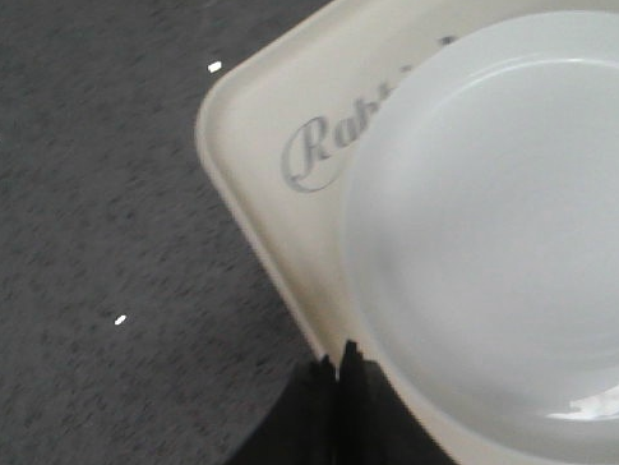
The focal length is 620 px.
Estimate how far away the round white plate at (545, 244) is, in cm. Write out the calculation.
Actual size ≈ 17.9 cm
Edges: (545, 14), (545, 457)
Apparent size = 457 − 14 = 443 px
Distance from the camera = focal length × actual size ÷ apparent size = 620 × 17.9 ÷ 443 = 25.1 cm
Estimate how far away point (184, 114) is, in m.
0.32
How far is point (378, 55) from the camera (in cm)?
29.4
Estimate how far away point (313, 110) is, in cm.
29.9
